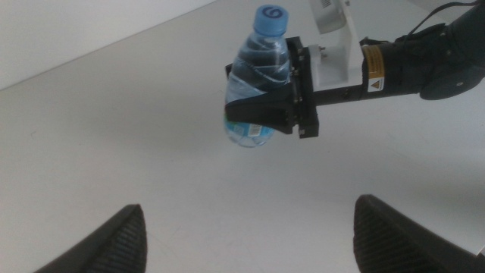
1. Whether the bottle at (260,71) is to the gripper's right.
yep
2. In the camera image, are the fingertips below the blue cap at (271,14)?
yep
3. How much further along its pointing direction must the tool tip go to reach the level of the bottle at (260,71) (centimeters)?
23.2
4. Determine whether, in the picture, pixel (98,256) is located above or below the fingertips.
below
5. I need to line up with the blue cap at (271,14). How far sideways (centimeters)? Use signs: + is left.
-2.4
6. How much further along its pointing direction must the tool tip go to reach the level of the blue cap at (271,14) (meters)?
0.238
